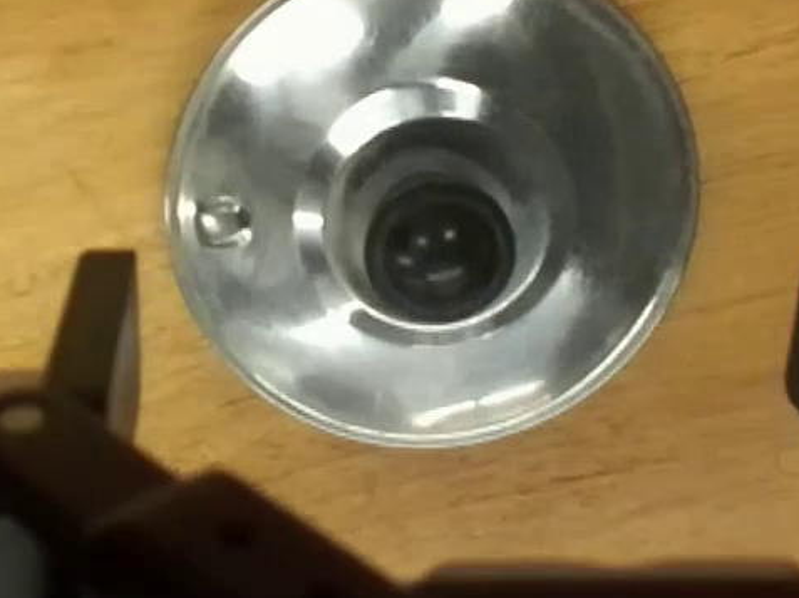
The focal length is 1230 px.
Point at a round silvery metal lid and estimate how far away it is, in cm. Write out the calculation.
Pixel: (433, 200)
Endpoints: (166, 194), (695, 194)
Span in pixels = 695 - 166 = 529 px
Physical span ≈ 9.5 cm
Depth = focal length × physical span / span in pixels = 1230 × 9.5 / 529 = 22.1 cm
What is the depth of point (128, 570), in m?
0.090
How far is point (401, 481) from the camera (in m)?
0.247
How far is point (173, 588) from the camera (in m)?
0.086
